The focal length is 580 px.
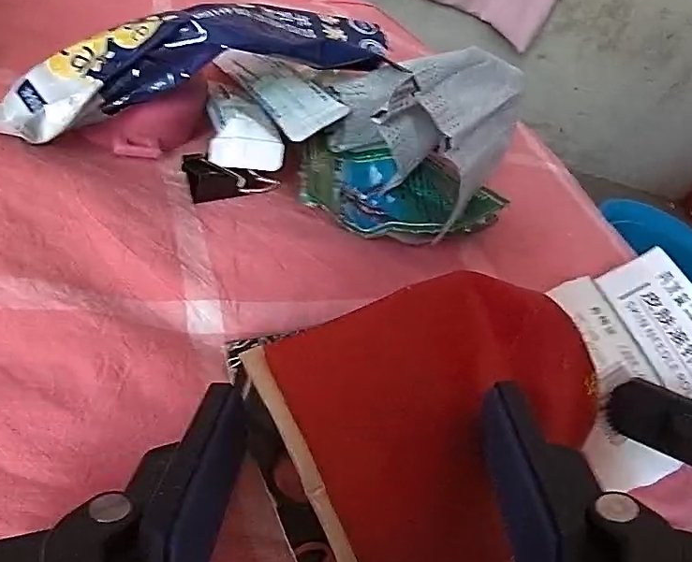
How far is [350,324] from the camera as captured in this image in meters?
0.110

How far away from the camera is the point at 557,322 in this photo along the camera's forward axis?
0.426 feet

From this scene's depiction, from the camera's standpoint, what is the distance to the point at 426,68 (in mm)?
165

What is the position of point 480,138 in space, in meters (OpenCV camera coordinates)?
(0.045, -0.048, 0.185)

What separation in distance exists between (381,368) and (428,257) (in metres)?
0.096

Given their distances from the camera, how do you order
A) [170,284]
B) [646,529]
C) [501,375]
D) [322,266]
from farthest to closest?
[322,266]
[170,284]
[501,375]
[646,529]

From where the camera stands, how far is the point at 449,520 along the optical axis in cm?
9.6

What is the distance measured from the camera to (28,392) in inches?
4.20

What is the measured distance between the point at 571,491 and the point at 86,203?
138mm

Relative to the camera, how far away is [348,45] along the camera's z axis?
7.38 inches

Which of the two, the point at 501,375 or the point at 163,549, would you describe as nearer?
the point at 163,549

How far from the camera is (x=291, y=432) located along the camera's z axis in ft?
0.300

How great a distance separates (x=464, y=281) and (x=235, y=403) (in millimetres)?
57

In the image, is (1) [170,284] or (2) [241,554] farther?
(1) [170,284]

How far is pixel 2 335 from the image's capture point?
11.1cm

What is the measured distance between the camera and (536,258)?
0.729 ft

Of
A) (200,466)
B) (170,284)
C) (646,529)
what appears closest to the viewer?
(646,529)

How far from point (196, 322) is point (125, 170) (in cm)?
6.1

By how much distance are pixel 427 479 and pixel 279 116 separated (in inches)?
5.36

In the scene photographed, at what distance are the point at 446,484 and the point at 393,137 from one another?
0.120 m

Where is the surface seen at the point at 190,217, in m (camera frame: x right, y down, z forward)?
(-0.046, -0.019, 0.165)

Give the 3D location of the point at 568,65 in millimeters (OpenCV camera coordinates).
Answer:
(570, -546, 1317)

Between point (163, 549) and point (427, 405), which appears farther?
point (427, 405)
